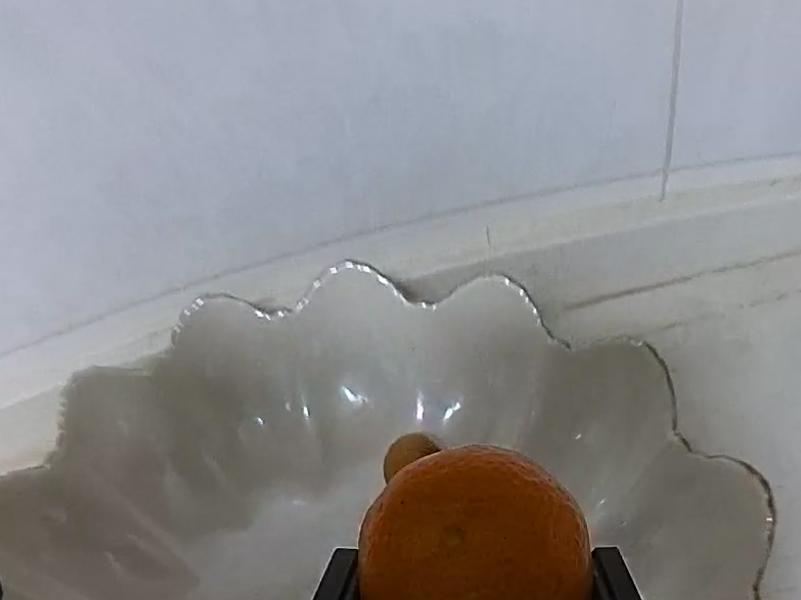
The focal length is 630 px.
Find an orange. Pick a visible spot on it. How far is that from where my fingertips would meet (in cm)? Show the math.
Where the fingertips would meet: pixel (480, 568), depth ≈ 12.9 cm
Orange: pixel (474, 547), depth ≈ 10.0 cm
Forward = object depth - fingertip depth = 10.0 - 12.9 = -2.9 cm
Right of the fingertips ≈ -0.1 cm
Down from the fingertips ≈ -1.2 cm
Total distance = √(forward² + right² + down²) = √((-2.9)² + (-0.1)² + (-1.2)²) = 3.1 cm
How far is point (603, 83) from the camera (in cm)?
25.1
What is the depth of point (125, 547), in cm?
22.8
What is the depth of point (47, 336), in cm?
26.1
